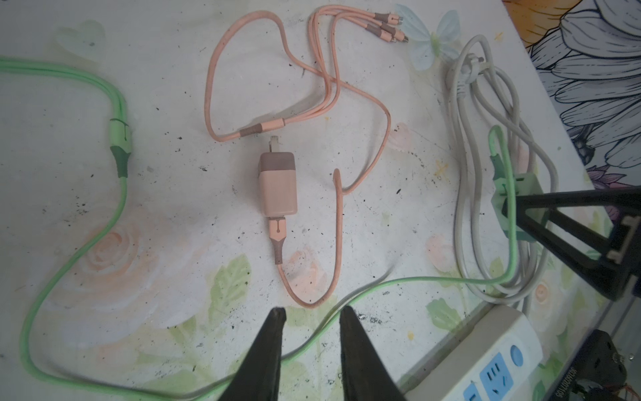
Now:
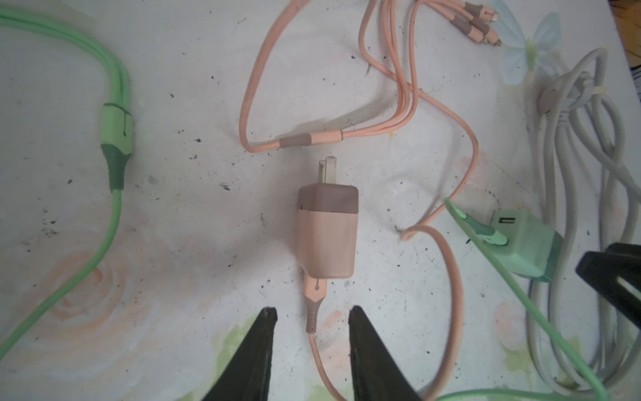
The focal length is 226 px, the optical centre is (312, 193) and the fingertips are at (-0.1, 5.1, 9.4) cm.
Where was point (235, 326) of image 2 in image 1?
[222, 267]
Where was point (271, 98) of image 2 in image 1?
[230, 101]
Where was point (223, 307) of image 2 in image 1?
[211, 254]
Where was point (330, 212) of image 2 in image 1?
[274, 170]
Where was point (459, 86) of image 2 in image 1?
[378, 76]
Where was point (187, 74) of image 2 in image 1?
[166, 92]
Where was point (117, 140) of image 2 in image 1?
[121, 143]
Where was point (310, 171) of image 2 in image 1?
[266, 151]
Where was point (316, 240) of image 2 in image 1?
[266, 190]
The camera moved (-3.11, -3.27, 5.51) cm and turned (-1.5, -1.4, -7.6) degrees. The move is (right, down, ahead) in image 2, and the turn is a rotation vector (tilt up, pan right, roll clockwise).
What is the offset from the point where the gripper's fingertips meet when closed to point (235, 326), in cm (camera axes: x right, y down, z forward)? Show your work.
In image 1: (222, 267)
Lens distortion: small
Corrected for the turn = (222, 267) rotated by (1.5, 1.4, 7.6) degrees = (221, 248)
Parallax in y = 248 - 326 = -78 px
Pixels from centre = 248 - 193 = 55 px
Depth = (focal length * move down - pixels from centre * move ahead) / parallax = (226 * (-3.27) - 55 * 5.51) / (-78) = (-739.02 - 303.05) / (-78) = -1042.07 / (-78) = 13.4 cm
Right of the camera ≈ -4.5 cm
Down from the camera ≈ 7.5 cm
From the fingertips = (right, down, depth) - fingertips = (-4.5, 7.5, 13.4) - (-0.1, 5.1, 9.4) = (-4.4, 2.4, 4.0) cm
Between the fingers? no
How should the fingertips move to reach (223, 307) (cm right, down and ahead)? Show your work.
In image 1: (211, 254)
Lens distortion: small
Corrected for the turn = (211, 254) rotated by (1.5, 1.4, 7.6) degrees = (211, 234)
Parallax in y = 234 - 307 = -73 px
Pixels from centre = 234 - 193 = 41 px
Depth = (focal length * move down - pixels from centre * move ahead) / parallax = (226 * (-3.27) - 41 * 5.51) / (-73) = (-739.02 - 225.91) / (-73) = -964.93 / (-73) = 13.2 cm
Right of the camera ≈ -5.2 cm
Down from the camera ≈ 6.3 cm
From the fingertips = (right, down, depth) - fingertips = (-5.2, 6.3, 13.2) - (-0.1, 5.1, 9.4) = (-5.1, 1.2, 3.8) cm
Between the fingers? no
